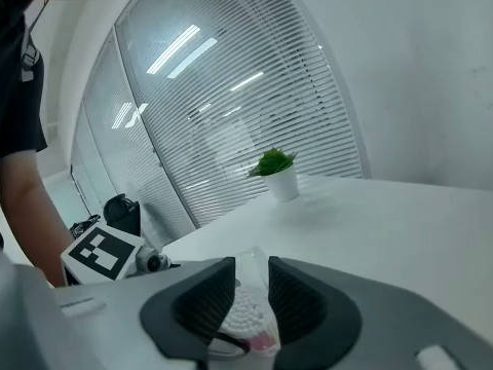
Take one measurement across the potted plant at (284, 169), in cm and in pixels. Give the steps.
Physical size ≈ 11.9 cm
Endpoints: (269, 188), (295, 157)
Size in the image = sqrt((295 - 269)^2 + (188 - 157)^2) = 40 px
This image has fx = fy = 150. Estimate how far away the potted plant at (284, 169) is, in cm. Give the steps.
Distance = focal length * physical size / size in the image = 150 * 11.9 / 40 = 44.6 cm
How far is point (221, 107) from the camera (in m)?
0.713
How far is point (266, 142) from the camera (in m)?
0.700
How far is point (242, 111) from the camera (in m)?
0.685
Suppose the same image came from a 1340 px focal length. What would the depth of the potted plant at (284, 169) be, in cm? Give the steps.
Distance = focal length * physical size / size in the image = 1340 * 11.9 / 40 = 398.6 cm
